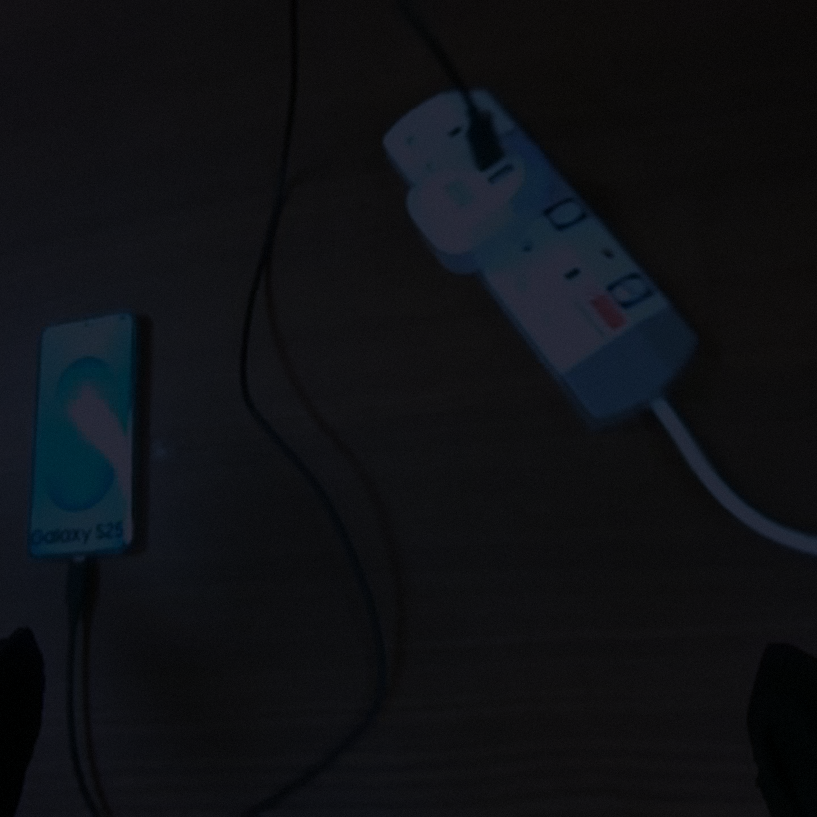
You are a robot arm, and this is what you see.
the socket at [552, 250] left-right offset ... 0.08 m to the right
